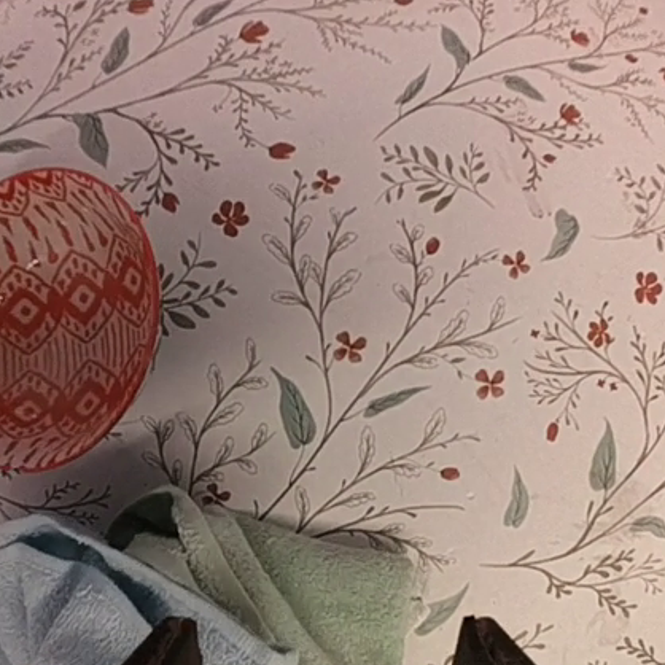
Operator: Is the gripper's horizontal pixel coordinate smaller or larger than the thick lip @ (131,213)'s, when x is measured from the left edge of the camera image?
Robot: larger
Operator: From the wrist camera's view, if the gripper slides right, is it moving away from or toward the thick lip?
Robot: away from
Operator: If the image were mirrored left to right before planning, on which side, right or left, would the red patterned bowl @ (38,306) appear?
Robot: right
